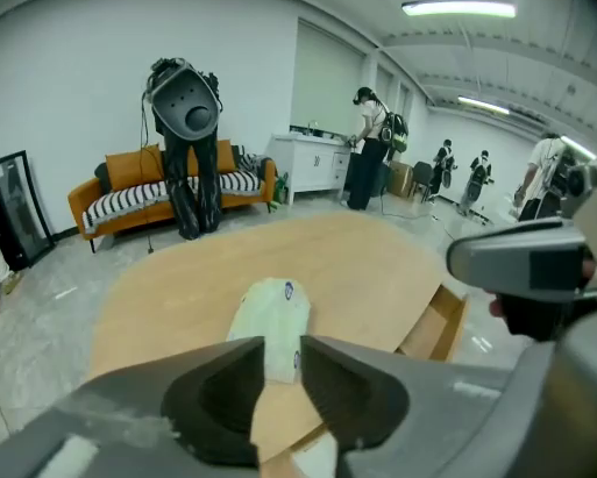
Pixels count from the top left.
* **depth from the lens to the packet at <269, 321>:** 0.21 metres
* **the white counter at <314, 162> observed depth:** 2.01 metres
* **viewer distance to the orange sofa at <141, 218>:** 1.02 metres
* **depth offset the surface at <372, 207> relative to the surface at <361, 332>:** 2.12 metres
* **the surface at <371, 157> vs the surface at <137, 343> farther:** The surface at <371, 157>
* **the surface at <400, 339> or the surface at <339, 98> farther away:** The surface at <339, 98>
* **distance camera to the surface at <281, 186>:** 2.08 metres
